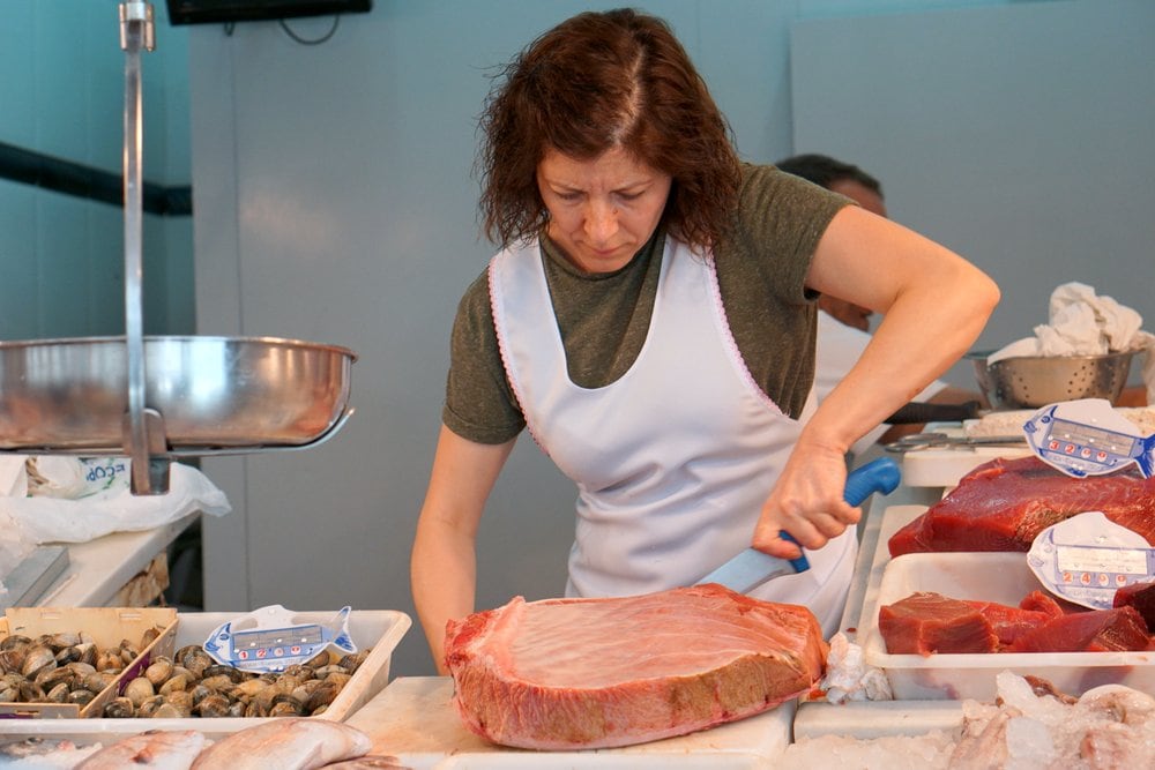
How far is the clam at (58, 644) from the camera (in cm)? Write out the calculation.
Opposite edges: (44, 643), (79, 637)
Physical span ≈ 5.5 cm
Apparent span = √((79 - 44)² + (643 - 637)²) = 36 px
Focal length ≈ 1250 px
Distance = focal length · physical span / apparent span = 1250 · 5.5 / 36 = 191.0 cm
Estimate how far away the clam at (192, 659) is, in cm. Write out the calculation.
Opposite edges: (181, 648), (205, 675)
Physical span ≈ 5.2 cm
Apparent span = √((205 - 181)² + (675 - 648)²) = 36 px
Distance = focal length · physical span / apparent span = 1250 · 5.2 / 36 = 180.6 cm
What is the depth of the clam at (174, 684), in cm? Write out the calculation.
Opposite edges: (156, 693), (192, 676)
Physical span ≈ 5.4 cm
Apparent span = √((192 - 156)² + (693 - 676)²) = 40 px
Distance = focal length · physical span / apparent span = 1250 · 5.4 / 40 = 168.8 cm
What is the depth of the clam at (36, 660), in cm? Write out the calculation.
Opposite edges: (46, 645), (29, 678)
Physical span ≈ 5.4 cm
Apparent span = √((46 - 29)² + (678 - 645)²) = 37 px
Distance = focal length · physical span / apparent span = 1250 · 5.4 / 37 = 182.4 cm
